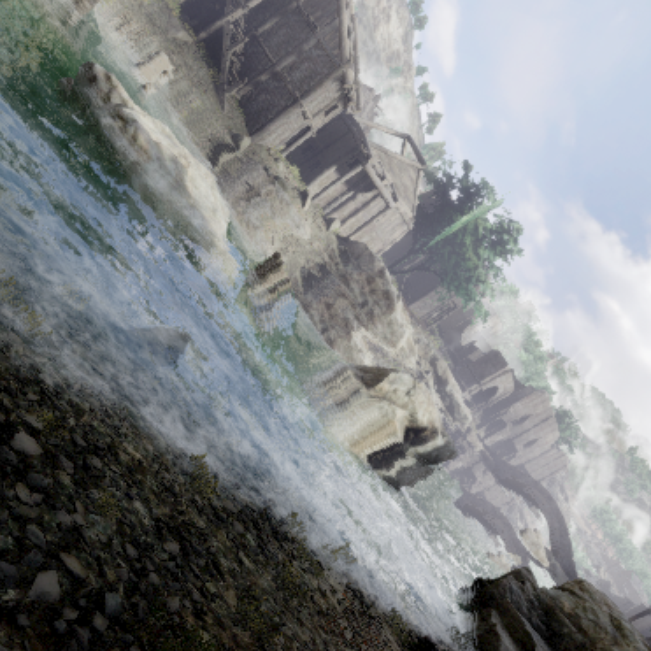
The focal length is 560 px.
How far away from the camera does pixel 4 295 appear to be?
608cm

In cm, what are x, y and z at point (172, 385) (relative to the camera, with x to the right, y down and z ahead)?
(-250, 99, 909)

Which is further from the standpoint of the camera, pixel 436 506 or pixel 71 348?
pixel 436 506

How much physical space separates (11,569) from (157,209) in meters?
12.0

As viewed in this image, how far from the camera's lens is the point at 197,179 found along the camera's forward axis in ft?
54.2

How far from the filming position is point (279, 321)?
19.4 metres

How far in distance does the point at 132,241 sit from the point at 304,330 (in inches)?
515

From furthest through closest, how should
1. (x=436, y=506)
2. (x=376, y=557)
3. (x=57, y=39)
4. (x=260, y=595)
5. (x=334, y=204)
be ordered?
(x=334, y=204), (x=436, y=506), (x=57, y=39), (x=376, y=557), (x=260, y=595)

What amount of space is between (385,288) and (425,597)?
2773cm

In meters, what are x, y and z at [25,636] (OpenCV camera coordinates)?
(-1.69, 1.74, 3.03)

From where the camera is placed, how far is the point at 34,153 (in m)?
11.3

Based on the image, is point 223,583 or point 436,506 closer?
point 223,583

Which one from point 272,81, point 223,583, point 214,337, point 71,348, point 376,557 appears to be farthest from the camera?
point 272,81

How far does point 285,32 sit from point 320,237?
39.9 feet

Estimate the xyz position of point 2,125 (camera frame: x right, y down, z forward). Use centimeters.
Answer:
(-615, -378, 1083)

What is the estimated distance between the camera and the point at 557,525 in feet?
180

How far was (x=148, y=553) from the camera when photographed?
4697 millimetres

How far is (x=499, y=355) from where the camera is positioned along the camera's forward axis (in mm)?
63859

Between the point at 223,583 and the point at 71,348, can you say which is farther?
the point at 71,348

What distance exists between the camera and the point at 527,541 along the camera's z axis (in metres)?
44.8

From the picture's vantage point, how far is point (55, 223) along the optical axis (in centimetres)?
997

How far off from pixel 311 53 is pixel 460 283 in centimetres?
2531

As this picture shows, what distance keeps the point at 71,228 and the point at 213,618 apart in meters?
8.13
